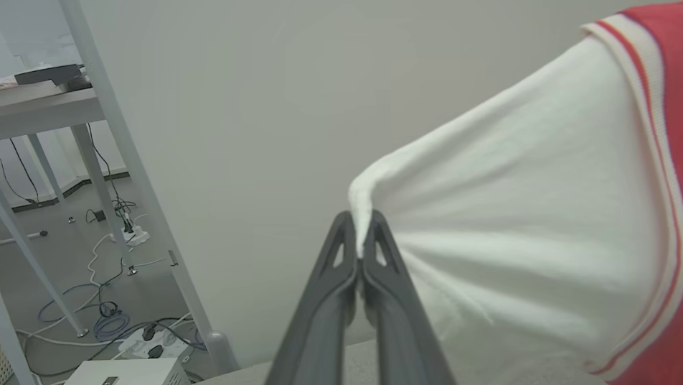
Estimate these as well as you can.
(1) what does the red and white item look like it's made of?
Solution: It looks like soft woven or knitted fabric.
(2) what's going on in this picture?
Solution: A dark grey gripper is pinching a piece of white fabric with red trim in front of a plain pale panel, with a table and tangled cables on the floor to the left.
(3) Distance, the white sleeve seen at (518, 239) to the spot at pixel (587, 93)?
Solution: 6.6 centimetres
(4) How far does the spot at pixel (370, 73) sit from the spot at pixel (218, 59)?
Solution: 21.5 centimetres
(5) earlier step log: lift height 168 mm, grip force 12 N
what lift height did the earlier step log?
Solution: The logged lift height was 168 mm.
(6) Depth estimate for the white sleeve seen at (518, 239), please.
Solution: 13.8 centimetres
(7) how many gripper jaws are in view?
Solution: Two jaws
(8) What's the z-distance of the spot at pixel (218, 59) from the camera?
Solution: 45.0 centimetres
